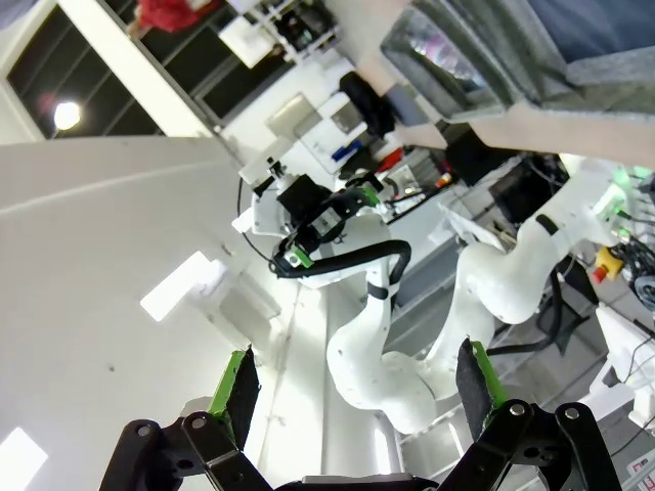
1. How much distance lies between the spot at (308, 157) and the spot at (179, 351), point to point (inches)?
163.1 in
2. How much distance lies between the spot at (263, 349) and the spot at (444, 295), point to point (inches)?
116.4 in
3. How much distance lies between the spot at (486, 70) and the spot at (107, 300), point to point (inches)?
80.3 in
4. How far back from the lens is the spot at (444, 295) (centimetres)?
492.0 cm
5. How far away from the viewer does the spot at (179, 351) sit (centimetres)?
206.2 cm
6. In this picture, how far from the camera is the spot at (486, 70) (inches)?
17.7 in
